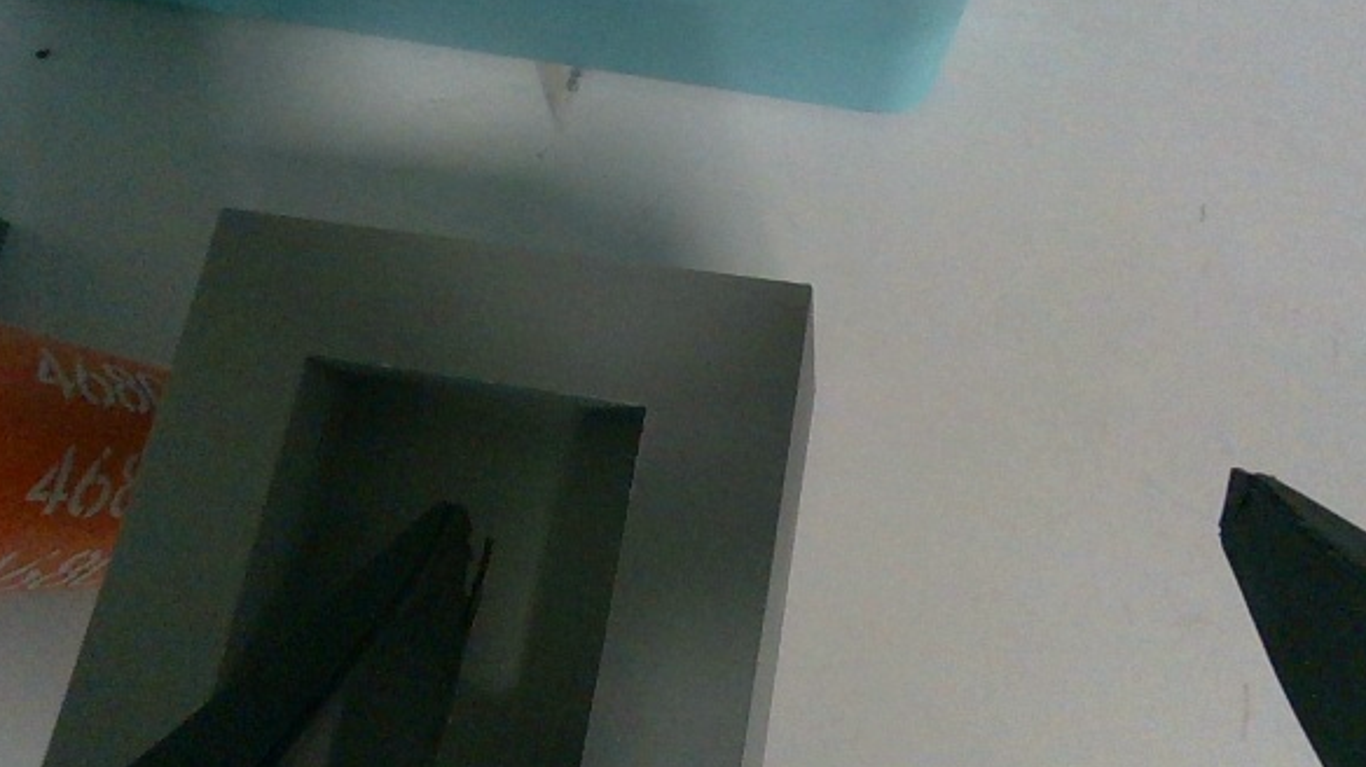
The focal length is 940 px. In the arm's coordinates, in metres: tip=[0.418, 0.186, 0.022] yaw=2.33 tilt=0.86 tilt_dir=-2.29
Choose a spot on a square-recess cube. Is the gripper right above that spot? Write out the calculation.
Square-recess cube: pixel (686, 408)
Where the gripper would land: (809, 532)
Error right in the picture ≈ -0.016 m
Error up in the picture ≈ 0.015 m
Picture right, in the arm's axes = (cos(yaw), sin(yaw)) = (cos(2.33), sin(2.33)) = (-0.688, 0.725)
Picture up, in the arm's axes = (-sin(yaw), cos(yaw)) = (-0.725, -0.688)
Move = error right × picture right + error up × picture up = -0.016 × (-0.688, 0.725) + 0.015 × (-0.725, -0.688) = (0.000, -0.022) m
Goal = tip + move = (0.418, 0.186) + (0.000, -0.022) = (0.418, 0.164) m
Length of the move = √(0.000² + (-0.022)²) = 0.022 m
Lined up (within 0.02 m)? 0.022 ≥ 0.02, so no
